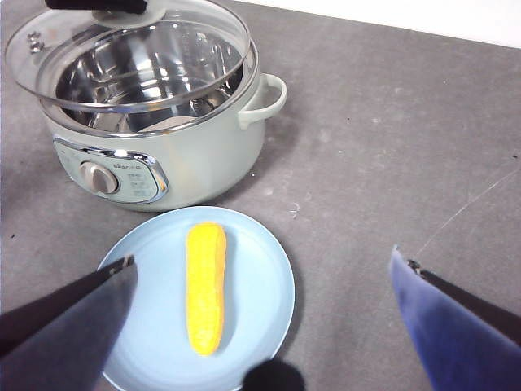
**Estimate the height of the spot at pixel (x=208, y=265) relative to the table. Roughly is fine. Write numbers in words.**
four centimetres

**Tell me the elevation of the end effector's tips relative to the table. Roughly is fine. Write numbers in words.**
twenty-four centimetres

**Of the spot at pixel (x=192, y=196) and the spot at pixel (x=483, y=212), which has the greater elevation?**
the spot at pixel (x=192, y=196)

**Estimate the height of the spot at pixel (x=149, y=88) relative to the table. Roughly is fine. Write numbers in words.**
six centimetres

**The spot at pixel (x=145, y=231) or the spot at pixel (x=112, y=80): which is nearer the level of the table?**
the spot at pixel (x=145, y=231)

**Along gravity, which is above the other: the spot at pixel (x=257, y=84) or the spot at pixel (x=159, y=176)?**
the spot at pixel (x=257, y=84)

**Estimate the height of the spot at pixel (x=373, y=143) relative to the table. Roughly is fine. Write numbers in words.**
zero centimetres

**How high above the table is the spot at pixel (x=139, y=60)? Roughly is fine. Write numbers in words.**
ten centimetres

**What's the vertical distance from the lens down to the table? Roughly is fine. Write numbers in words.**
thirty-six centimetres

